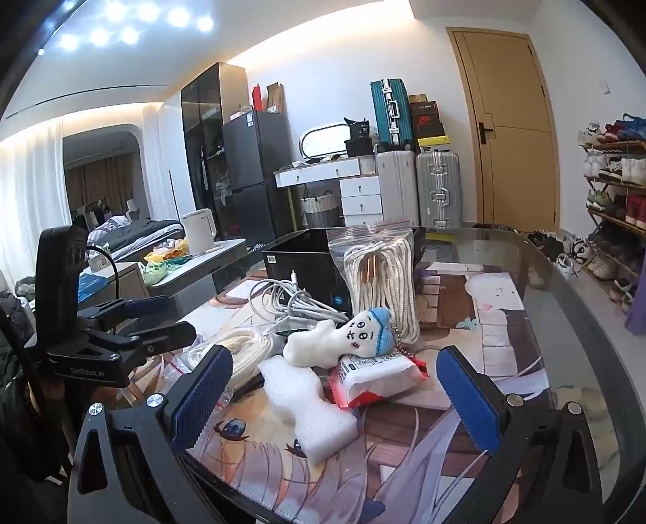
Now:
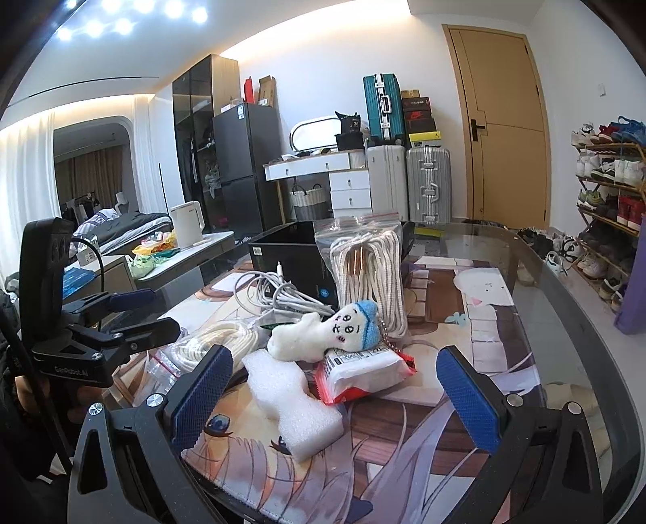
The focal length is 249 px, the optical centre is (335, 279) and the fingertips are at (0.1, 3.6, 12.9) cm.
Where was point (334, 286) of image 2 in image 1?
[347, 293]
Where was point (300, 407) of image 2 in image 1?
[316, 411]
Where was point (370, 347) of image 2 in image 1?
[384, 353]
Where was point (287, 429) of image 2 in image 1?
[302, 433]
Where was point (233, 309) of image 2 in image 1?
[248, 316]
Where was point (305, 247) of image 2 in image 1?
[318, 255]
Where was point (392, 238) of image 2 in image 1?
[404, 245]
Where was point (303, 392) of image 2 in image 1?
[318, 397]
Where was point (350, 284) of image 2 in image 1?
[364, 292]
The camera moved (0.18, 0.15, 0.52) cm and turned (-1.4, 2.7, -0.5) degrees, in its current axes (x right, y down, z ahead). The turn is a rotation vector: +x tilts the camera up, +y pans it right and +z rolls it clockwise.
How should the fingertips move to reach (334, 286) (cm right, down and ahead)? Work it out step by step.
Match in image 1: (347, 293)
Lens distortion: small
Without the rotation = (347, 293) rotated by (1.4, -2.7, 0.5) degrees = (335, 287)
Parallax in x = 335 - 334 = 1 px, too small to triangulate
Depth by eye ≈ 26.9 cm
Right of the camera = (x - centre x) * depth / focal length = (334 - 335) * 26.9 / 249 = -0.1 cm
Down from the camera = (y - centre y) * depth / focal length = (286 - 279) * 26.9 / 249 = 0.8 cm
From the fingertips = (right, down, depth) - fingertips = (-0.1, 0.8, 26.9) - (0.1, 3.6, 12.9) = (-0.2, -2.8, 14.0) cm
If I closed now, would that point be between the fingertips? no
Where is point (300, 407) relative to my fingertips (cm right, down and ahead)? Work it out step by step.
Match in image 1: (316, 411)
Lens distortion: too large to triangulate
Depth by eye ≈ 13.6 cm
Right of the camera ≈ -2.1 cm
Down from the camera ≈ 7.8 cm
From the fingertips = (right, down, depth) - fingertips = (-2.1, 7.8, 13.6) - (0.1, 3.6, 12.9) = (-2.2, 4.2, 0.7) cm
If I closed now, would that point be between the fingertips? no
